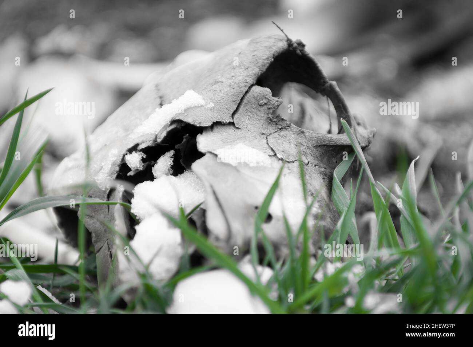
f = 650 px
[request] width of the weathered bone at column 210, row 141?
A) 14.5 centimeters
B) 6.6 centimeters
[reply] B) 6.6 centimeters
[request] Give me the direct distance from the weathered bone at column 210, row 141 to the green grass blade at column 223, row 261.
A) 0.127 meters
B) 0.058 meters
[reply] B) 0.058 meters
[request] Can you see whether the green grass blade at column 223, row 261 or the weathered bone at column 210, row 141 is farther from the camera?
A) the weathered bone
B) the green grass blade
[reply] A) the weathered bone
